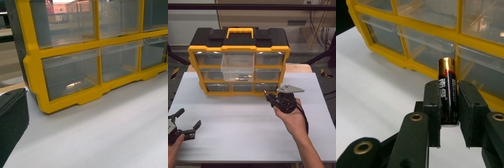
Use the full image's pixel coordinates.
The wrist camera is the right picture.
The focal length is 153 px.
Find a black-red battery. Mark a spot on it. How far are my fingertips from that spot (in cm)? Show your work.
Where the fingertips would meet: pixel (446, 92), depth ≈ 11.2 cm
Black-red battery: pixel (447, 92), depth ≈ 9.0 cm
Forward = object depth - fingertip depth = 9.0 - 11.2 = -2.2 cm
Right of the fingertips ≈ -0.1 cm
Down from the fingertips ≈ -0.2 cm
Total distance = sqrt(forward^2 + right^2 + down^2) = sqrt((-2.2)^2 + (-0.1)^2 + (-0.2)^2) = 2.2 cm
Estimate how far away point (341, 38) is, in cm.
46.1
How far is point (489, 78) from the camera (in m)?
0.231
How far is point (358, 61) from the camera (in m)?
0.381
